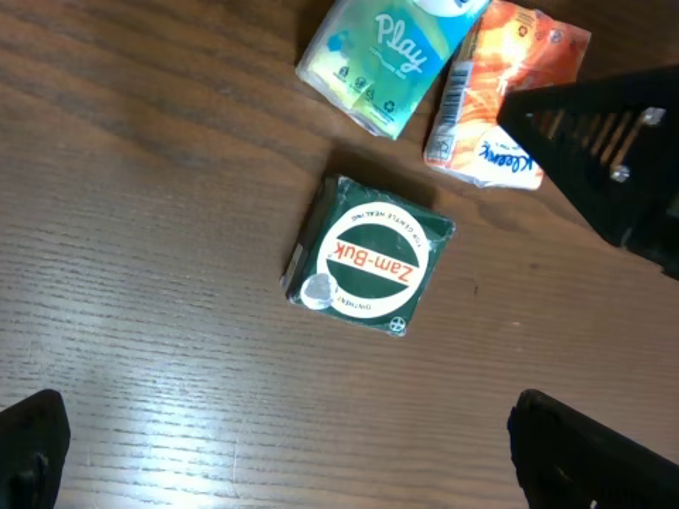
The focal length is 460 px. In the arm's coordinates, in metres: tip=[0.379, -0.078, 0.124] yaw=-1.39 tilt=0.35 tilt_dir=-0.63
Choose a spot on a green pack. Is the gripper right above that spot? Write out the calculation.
Green pack: pixel (374, 239)
Where the gripper would land: (212, 266)
Error right in the image ~ 0.068 m
Error up in the image ~ 0.016 m
Image right, in the arm's axes = (cos(yaw), sin(yaw)) = (cos(-1.39), sin(-1.39)) = (0.180, -0.984)
Image up, in the arm's axes = (-sin(yaw), cos(yaw)) = (0.984, 0.180)
Move = error right * image right + error up * image up = 0.068 * (0.180, -0.984) + 0.016 * (0.984, 0.180) = (0.028, -0.064) m
New position = tip + move = (0.379, -0.078) + (0.028, -0.064) = (0.407, -0.142) m
Length of the move = sqrt(0.028**2 + (-0.064)**2) = 0.070 m
Lined up (within 0.02 m)? 0.070 >= 0.02, so no
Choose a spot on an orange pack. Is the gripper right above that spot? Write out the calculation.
Orange pack: pixel (522, 54)
Where the gripper would land: (212, 266)
Error right in the image ~ 0.133 m
Error up in the image ~ 0.098 m
Image right, in the arm's axes = (cos(yaw), sin(yaw)) = (cos(-1.39), sin(-1.39)) = (0.180, -0.984)
Image up, in the arm's axes = (-sin(yaw), cos(yaw)) = (0.984, 0.180)
Move = error right * image right + error up * image up = 0.133 * (0.180, -0.984) + 0.098 * (0.984, 0.180) = (0.120, -0.113) m
New position = tip + move = (0.379, -0.078) + (0.120, -0.113) = (0.499, -0.191) m
Length of the move = sqrt(0.120**2 + (-0.113)**2) = 0.165 m
Lined up (within 0.02 m)? 0.165 >= 0.02, so no
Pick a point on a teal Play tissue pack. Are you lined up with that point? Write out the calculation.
Teal Play tissue pack: pixel (386, 41)
Where the gripper would land: (212, 266)
Error right in the image ~ 0.067 m
Error up in the image ~ 0.098 m
Image right, in the arm's axes = (cos(yaw), sin(yaw)) = (cos(-1.39), sin(-1.39)) = (0.180, -0.984)
Image up, in the arm's axes = (-sin(yaw), cos(yaw)) = (0.984, 0.180)
Move = error right * image right + error up * image up = 0.067 * (0.180, -0.984) + 0.098 * (0.984, 0.180) = (0.108, -0.048) m
New position = tip + move = (0.379, -0.078) + (0.108, -0.048) = (0.487, -0.126) m
Length of the move = sqrt(0.108**2 + (-0.048)**2) = 0.118 m
Lined up (within 0.02 m)? 0.118 >= 0.02, so no
